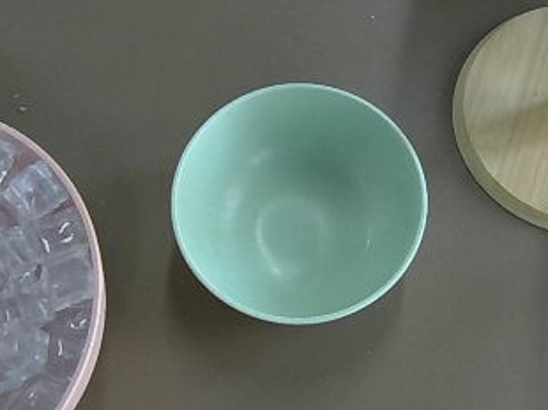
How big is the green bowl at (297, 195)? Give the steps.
Actual size ≈ 13.3 cm
Edge pixels: (172, 203), (426, 203)
Size in pixels = 426 − 172 = 254 px
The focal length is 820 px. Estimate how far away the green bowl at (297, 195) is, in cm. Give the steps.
Distance = focal length × actual size ÷ size in pixels = 820 × 13.3 ÷ 254 = 42.9 cm
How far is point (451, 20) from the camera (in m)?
0.525
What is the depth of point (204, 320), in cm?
46.8
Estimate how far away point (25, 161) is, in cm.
40.0
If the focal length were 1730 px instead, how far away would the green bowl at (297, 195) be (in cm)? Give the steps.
Distance = focal length × actual size ÷ size in pixels = 1730 × 13.3 ÷ 254 = 90.6 cm
